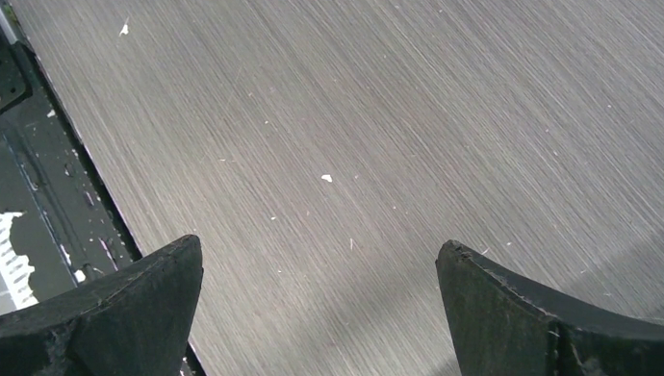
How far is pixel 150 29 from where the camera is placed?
44.5cm

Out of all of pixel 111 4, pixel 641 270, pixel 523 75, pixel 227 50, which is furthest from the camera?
pixel 111 4

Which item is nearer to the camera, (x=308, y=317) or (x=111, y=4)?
(x=308, y=317)

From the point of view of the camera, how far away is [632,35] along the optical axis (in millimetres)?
380

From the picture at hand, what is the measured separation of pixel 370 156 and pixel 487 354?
0.294 m

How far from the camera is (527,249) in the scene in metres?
0.357

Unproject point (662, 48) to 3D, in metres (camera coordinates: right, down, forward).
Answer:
(0.295, -0.125, 0.374)

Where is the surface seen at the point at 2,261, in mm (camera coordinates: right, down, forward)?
(-334, 74, 412)

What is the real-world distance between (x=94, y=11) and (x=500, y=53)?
0.432 metres

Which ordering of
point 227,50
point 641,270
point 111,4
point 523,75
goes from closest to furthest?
point 641,270, point 523,75, point 227,50, point 111,4

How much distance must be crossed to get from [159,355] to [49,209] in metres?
0.393

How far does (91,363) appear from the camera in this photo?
78mm

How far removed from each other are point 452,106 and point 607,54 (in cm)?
14.6

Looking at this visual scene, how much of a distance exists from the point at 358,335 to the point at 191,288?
0.822ft

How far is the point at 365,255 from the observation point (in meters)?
0.373

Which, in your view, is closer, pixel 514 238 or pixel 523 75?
pixel 514 238

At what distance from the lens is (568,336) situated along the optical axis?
0.070 meters

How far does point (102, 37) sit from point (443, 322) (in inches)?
17.92

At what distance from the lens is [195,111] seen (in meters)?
0.420

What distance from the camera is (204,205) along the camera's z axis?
400 millimetres

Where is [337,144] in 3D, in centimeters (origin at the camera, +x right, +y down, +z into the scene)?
(0.5, -4.1, 39.5)

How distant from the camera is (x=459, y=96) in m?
0.389

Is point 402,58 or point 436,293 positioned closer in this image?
point 436,293
